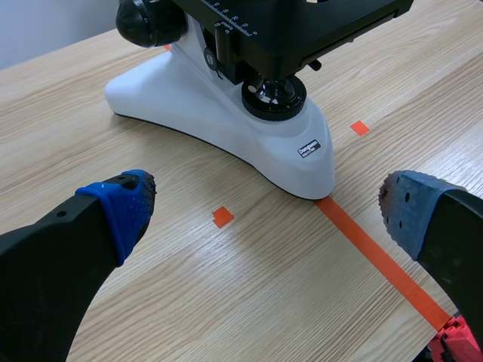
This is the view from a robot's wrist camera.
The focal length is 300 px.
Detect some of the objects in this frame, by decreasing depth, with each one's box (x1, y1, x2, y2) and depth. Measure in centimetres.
1. orange tape square: [350, 121, 370, 136], 38.1 cm
2. orange tape strip: [213, 207, 234, 229], 31.4 cm
3. white microscope: [106, 0, 412, 200], 29.4 cm
4. orange tape strip: [315, 198, 451, 330], 26.6 cm
5. red plastic part: [428, 316, 483, 362], 23.9 cm

